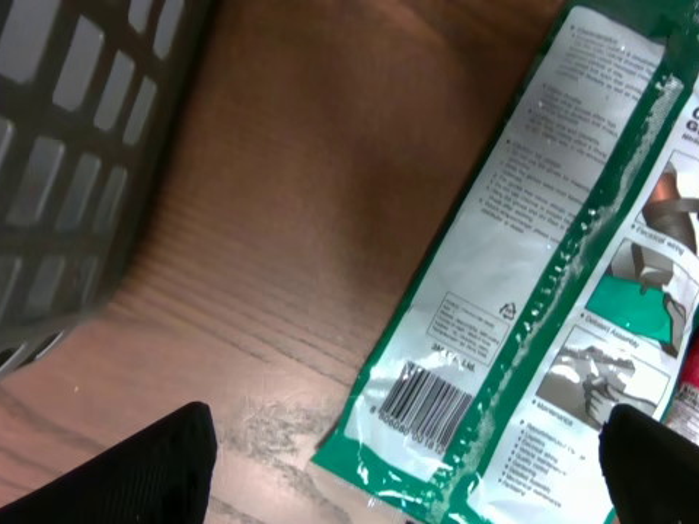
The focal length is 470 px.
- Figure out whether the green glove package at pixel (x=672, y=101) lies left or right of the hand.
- Right.
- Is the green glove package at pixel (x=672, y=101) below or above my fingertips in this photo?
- Above.
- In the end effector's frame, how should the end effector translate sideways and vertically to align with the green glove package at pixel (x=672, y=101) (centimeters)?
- Right: 12.9 cm and up: 4.3 cm.
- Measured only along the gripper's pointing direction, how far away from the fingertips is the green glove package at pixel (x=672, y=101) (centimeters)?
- 16.7 cm.
